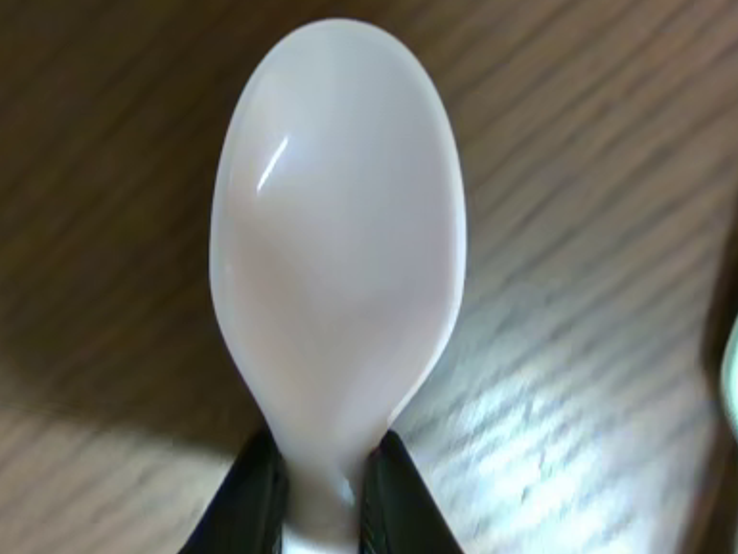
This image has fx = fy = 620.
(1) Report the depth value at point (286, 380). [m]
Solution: 0.09 m
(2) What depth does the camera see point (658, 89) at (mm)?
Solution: 86 mm
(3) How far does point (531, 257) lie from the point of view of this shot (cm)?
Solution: 9 cm
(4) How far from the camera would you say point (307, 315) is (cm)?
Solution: 8 cm
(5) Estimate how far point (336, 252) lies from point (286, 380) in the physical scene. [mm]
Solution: 21 mm
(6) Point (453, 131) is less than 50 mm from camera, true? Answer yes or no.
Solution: no
